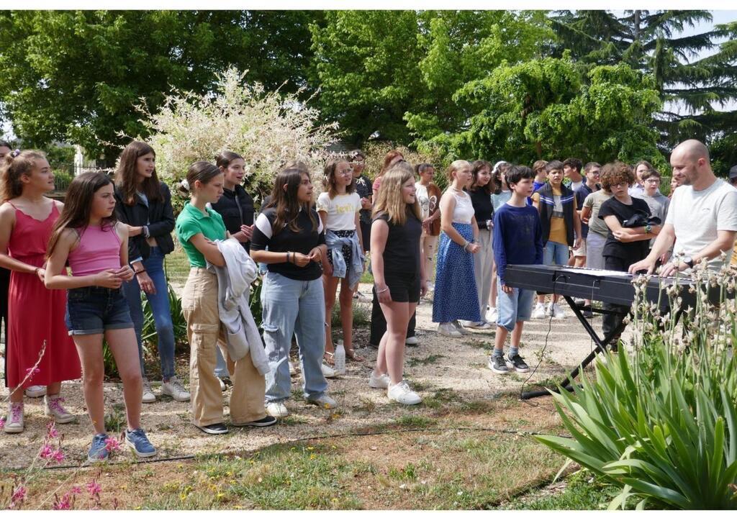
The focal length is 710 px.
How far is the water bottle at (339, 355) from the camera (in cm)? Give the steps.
Endpoints: (340, 339), (340, 375)
Actual span ~ 33.4 cm
Apparent span = 375 - 339 = 36 px
Distance from the camera = focal length * actual span / apparent span = 710 * 33.4 / 36 = 658.7 cm
